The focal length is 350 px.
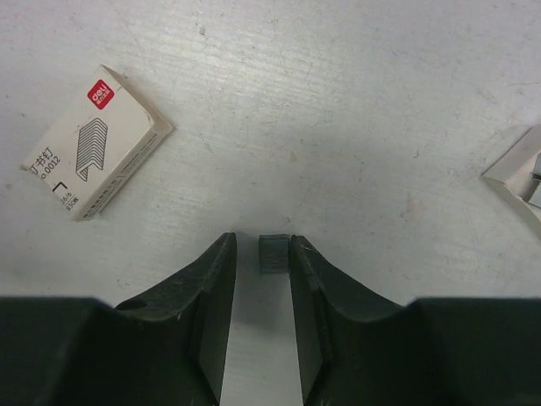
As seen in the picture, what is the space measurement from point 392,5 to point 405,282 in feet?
0.38

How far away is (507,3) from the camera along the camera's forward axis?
12.9 centimetres

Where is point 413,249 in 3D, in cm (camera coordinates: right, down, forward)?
(6.2, 2.0, 15.0)

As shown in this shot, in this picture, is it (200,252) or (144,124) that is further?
(200,252)

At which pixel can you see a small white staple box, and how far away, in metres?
(94, 153), 0.127 metres

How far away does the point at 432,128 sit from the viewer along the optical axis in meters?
0.14

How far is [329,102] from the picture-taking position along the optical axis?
138mm

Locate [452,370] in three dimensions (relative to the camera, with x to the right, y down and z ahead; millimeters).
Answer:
(16, 15, 30)

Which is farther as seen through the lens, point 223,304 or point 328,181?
point 328,181

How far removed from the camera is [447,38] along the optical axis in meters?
0.13

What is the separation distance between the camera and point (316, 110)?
0.14m

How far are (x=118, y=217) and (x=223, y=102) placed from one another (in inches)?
2.67

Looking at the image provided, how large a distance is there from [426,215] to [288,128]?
6.9 centimetres

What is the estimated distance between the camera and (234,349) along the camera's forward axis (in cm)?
16.3

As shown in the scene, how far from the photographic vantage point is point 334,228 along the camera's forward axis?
14.9cm

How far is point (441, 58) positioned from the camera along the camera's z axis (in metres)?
0.13

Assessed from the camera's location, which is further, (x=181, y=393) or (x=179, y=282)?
(x=179, y=282)

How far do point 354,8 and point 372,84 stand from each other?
1.16 inches
